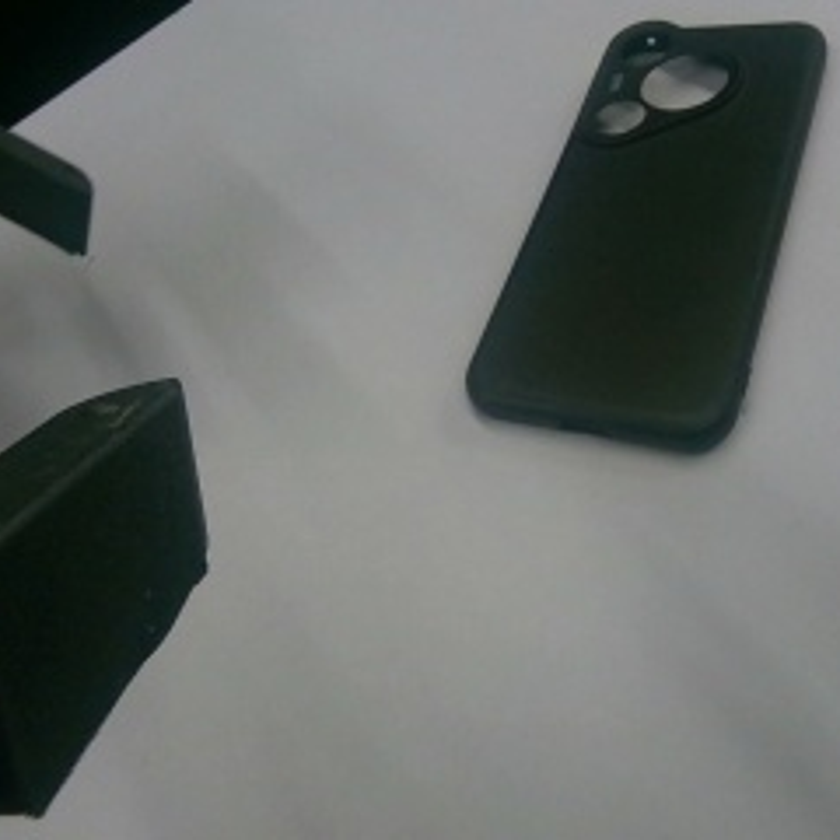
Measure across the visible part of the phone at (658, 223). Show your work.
Physical size ≈ 7.7 cm
Endpoints: (543, 195), (778, 253)
Apparent size = √((778 - 543)² + (253 - 195)²) = 242 px
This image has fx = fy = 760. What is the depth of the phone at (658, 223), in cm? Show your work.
Depth = focal length · physical size / apparent size = 760 · 7.7 / 242 = 24.2 cm
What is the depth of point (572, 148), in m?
0.256
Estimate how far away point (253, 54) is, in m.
0.375
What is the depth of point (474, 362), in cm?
22.4
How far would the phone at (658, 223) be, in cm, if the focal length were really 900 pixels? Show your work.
Depth = focal length · physical size / apparent size = 900 · 7.7 / 242 = 28.6 cm
